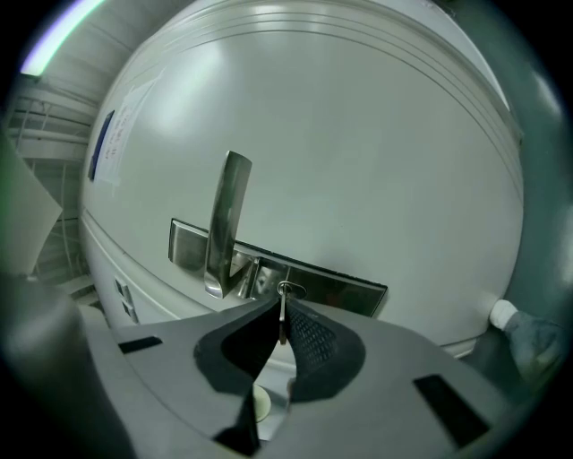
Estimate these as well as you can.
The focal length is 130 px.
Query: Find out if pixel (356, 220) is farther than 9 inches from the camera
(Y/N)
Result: N.
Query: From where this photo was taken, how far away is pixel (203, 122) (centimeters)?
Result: 15.1
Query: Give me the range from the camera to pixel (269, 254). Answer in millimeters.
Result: 161
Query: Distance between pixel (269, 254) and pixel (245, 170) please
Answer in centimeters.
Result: 9.7
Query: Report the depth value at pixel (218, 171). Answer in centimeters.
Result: 15.8
